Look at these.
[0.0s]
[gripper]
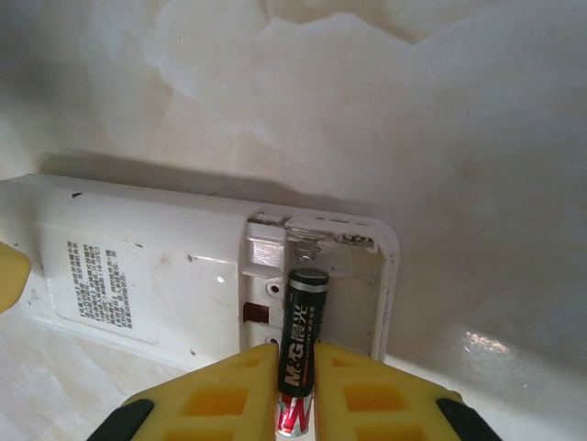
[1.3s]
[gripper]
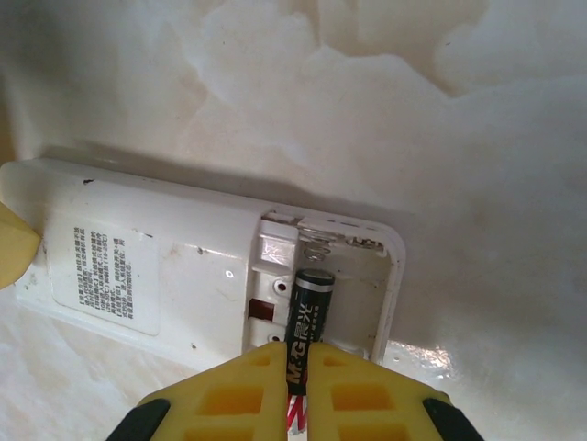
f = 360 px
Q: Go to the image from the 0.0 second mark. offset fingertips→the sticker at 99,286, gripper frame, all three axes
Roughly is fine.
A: left: 6 cm, up: 1 cm, forward: 2 cm
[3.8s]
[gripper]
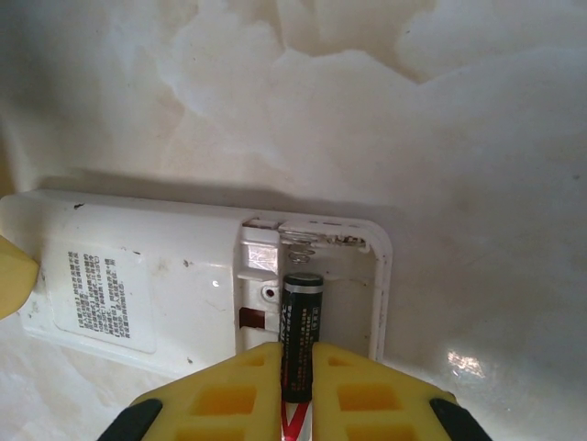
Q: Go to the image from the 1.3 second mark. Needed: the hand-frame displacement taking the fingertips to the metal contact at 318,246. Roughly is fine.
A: right: 1 cm, up: 3 cm, forward: 1 cm
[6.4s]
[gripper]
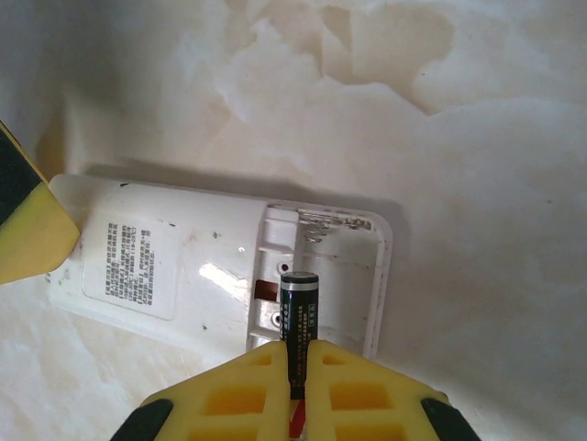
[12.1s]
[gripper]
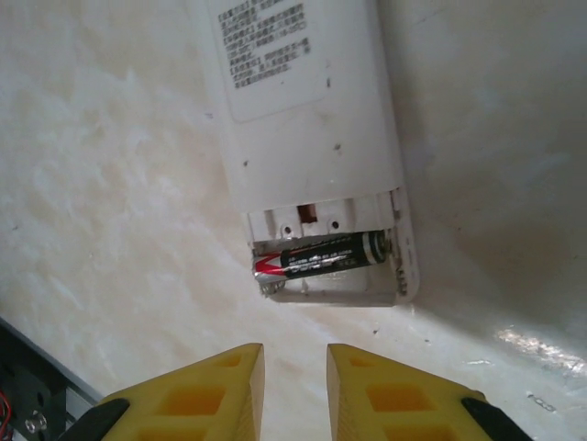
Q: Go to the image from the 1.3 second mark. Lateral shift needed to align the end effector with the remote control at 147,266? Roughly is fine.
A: left: 4 cm
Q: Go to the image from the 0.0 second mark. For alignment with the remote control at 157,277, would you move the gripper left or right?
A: left
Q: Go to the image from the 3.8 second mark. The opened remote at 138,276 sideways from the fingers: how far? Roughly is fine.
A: left: 4 cm
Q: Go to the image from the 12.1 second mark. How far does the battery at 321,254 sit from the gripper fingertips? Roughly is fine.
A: 3 cm
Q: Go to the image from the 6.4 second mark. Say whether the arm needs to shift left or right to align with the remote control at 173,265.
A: left
